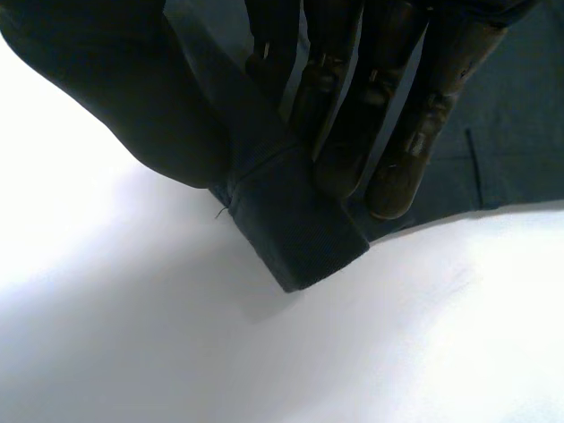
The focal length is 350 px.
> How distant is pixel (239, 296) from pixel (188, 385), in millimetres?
About 62 millimetres.
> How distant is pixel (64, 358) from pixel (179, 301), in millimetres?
About 74 millimetres.
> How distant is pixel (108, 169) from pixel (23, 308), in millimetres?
About 101 millimetres.
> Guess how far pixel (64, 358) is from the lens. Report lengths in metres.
Somewhere near 0.212 metres.
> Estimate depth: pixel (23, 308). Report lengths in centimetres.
I'd say 21.5 centimetres.
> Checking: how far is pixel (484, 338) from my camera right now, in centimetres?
I'd estimate 25.6 centimetres.
